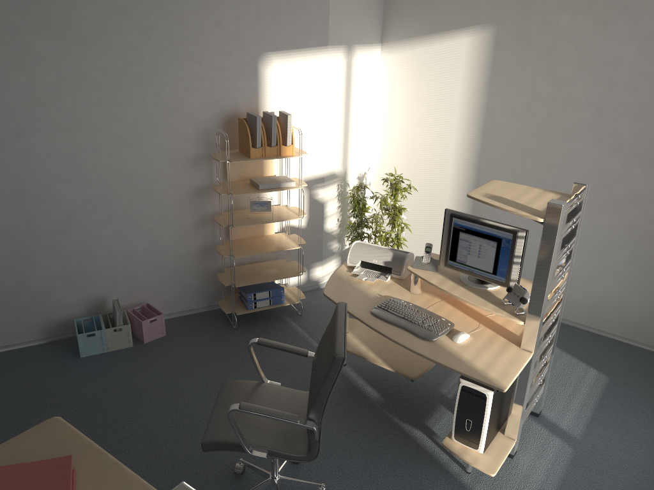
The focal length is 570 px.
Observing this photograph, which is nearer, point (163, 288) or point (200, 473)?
point (200, 473)

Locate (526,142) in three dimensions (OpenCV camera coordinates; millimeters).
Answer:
(1615, -830, 4583)

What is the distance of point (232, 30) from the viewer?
4.13m

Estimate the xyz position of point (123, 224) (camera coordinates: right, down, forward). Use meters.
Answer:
(-1.53, -0.16, 4.27)

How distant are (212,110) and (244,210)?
83 centimetres

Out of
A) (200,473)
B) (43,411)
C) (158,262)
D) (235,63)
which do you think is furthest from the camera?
(158,262)

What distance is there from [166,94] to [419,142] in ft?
7.48

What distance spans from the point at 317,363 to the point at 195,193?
2.20 m

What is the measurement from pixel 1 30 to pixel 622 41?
4.12m

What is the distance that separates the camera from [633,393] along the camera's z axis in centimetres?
393

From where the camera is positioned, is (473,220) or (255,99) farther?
(255,99)

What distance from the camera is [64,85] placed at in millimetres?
3771

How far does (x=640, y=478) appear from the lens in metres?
3.20

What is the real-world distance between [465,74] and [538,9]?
0.73 metres

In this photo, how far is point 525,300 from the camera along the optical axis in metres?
3.04

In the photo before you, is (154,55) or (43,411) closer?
(43,411)

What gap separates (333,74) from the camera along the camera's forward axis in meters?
4.65

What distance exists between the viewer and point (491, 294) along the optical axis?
331 cm

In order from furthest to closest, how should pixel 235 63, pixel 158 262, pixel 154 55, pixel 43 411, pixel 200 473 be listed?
pixel 158 262, pixel 235 63, pixel 154 55, pixel 43 411, pixel 200 473

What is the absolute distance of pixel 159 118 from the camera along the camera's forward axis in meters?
4.12

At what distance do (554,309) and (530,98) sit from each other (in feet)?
6.24

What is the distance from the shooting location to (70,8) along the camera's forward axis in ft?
11.9

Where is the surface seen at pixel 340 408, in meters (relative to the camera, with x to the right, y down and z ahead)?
(0.09, 1.06, 3.69)
